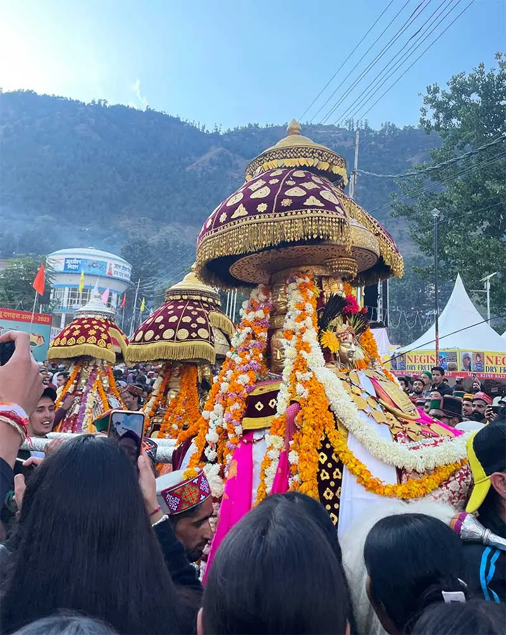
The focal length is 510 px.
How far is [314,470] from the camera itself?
3.32 meters

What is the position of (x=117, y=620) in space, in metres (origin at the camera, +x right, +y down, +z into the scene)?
(-0.33, 0.74, 1.25)

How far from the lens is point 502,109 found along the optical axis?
600 inches

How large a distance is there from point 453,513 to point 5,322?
17.7m

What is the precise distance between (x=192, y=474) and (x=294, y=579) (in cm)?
240

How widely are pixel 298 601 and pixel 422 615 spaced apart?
0.38m

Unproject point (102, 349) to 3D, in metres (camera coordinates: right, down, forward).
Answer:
(-2.18, 0.46, 7.38)

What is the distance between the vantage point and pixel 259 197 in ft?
12.8

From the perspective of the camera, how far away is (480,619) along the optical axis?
102cm

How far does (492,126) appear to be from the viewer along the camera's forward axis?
15.4 metres

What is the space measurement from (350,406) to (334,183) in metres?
2.26

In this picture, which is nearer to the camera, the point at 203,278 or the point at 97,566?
the point at 97,566

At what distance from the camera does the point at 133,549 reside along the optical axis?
1.32 m

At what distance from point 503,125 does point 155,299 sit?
42.4 metres

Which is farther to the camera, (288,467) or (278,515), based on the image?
(288,467)

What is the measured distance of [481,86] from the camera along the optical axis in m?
15.9

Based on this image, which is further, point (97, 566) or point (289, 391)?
point (289, 391)

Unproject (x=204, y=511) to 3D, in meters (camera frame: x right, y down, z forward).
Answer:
(-0.24, 0.95, 2.50)

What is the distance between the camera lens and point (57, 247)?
7925 centimetres

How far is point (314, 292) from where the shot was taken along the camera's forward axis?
4090mm

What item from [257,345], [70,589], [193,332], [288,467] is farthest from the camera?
[193,332]

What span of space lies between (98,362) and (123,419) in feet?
19.2

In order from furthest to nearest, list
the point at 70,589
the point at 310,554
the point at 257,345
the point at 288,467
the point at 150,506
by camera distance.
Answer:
1. the point at 257,345
2. the point at 288,467
3. the point at 150,506
4. the point at 70,589
5. the point at 310,554
